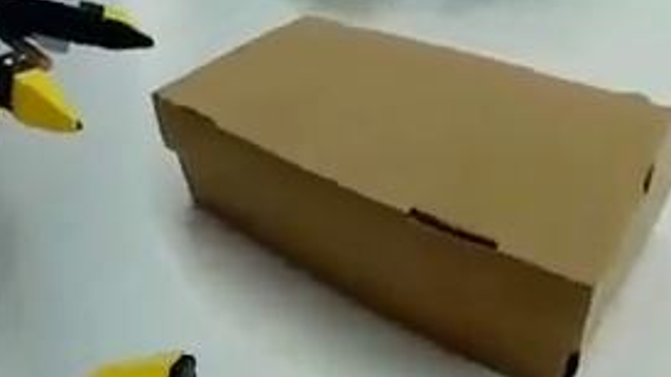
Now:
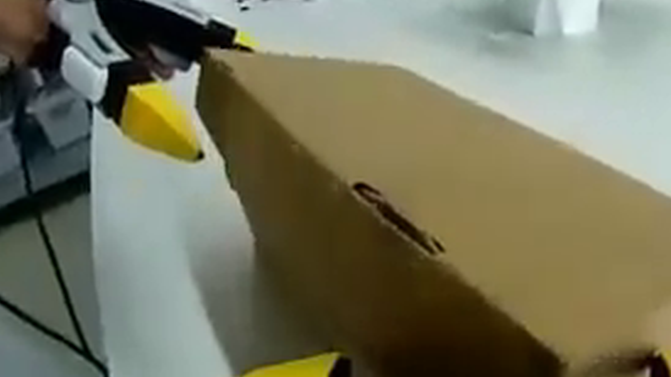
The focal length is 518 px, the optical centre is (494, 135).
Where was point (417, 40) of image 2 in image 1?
out of view
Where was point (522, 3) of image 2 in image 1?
out of view
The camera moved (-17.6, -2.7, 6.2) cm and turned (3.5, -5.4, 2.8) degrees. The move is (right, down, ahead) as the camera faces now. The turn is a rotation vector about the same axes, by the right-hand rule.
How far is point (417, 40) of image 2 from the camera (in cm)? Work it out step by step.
In image 1: out of view, so can't triangulate
Depth by eye ≈ 75.4 cm
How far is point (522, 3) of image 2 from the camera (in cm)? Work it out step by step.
In image 1: out of view, so can't triangulate
Depth by eye ≈ 73.3 cm
